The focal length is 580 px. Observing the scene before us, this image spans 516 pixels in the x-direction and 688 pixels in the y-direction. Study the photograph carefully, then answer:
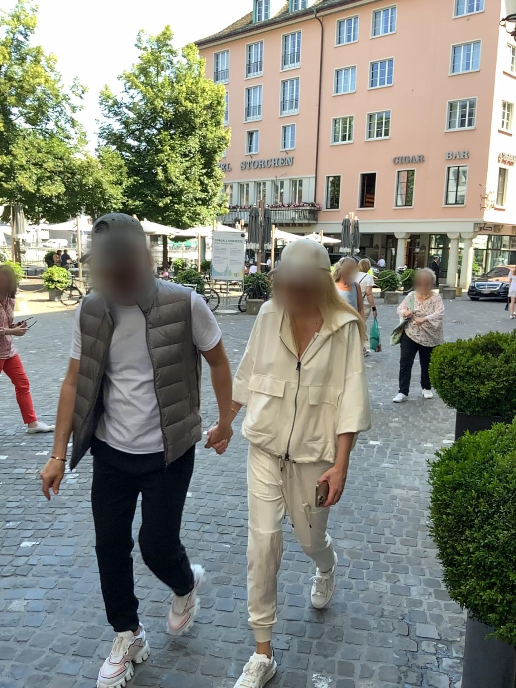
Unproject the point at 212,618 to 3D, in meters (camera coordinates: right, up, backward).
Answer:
(-0.21, -1.23, -2.55)

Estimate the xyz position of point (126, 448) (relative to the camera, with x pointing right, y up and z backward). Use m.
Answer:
(-0.49, -0.39, -2.12)

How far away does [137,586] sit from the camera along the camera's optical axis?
2.77 metres

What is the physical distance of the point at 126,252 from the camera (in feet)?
6.01

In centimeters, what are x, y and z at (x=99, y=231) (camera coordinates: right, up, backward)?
(-50, 35, -182)

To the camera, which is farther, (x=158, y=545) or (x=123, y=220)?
(x=158, y=545)

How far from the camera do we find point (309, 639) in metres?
2.43

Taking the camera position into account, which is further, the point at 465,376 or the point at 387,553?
the point at 465,376

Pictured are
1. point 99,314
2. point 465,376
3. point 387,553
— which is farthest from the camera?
point 465,376

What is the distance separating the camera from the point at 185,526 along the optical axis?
3404 millimetres

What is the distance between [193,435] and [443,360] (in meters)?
2.49

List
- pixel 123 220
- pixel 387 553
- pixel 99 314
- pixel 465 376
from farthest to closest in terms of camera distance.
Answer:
pixel 465 376, pixel 387 553, pixel 99 314, pixel 123 220

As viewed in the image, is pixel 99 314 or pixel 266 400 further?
pixel 266 400

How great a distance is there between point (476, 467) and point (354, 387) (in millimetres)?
569

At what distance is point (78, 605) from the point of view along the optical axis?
2.67 metres

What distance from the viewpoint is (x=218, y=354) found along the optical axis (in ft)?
7.01

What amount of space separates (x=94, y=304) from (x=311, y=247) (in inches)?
31.7

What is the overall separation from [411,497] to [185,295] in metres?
2.61

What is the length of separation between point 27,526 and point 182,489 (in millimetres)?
1801

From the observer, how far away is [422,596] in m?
2.74

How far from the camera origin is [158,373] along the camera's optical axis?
198 cm

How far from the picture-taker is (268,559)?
2.17 metres

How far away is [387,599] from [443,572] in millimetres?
1263
